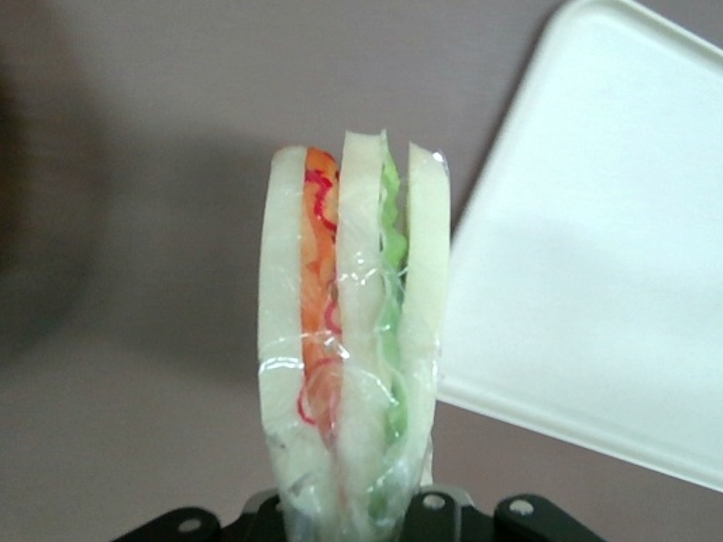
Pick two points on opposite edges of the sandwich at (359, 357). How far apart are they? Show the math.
Physical size ≈ 3.8 cm
Edges: (258, 352), (436, 362)
Size in pixels = √((436 - 258)² + (362 - 352)²) = 178 px
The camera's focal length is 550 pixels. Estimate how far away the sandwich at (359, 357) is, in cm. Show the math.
Distance = focal length × physical size / size in pixels = 550 × 3.8 / 178 = 11.7 cm
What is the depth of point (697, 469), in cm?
40.5
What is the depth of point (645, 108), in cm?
33.1
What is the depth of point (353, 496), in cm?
10.9
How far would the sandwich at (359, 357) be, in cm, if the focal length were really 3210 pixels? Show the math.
Distance = focal length × physical size / size in pixels = 3210 × 3.8 / 178 = 68.5 cm
